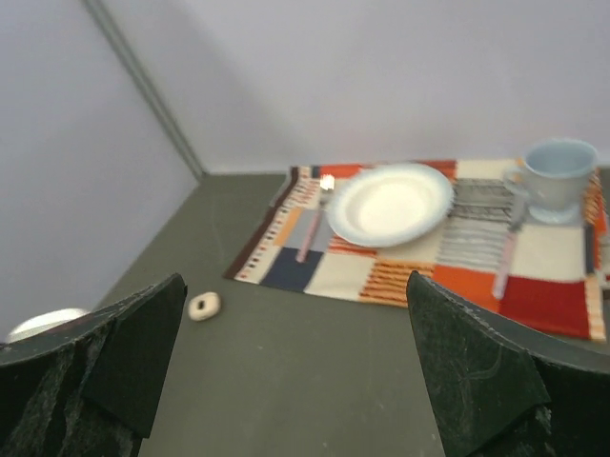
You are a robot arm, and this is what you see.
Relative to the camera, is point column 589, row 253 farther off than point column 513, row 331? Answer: Yes.
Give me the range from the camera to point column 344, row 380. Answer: 47.4 centimetres.
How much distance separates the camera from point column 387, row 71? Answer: 64.0 centimetres.
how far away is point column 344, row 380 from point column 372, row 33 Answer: 53.1 centimetres.
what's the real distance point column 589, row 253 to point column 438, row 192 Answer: 22.0 centimetres.
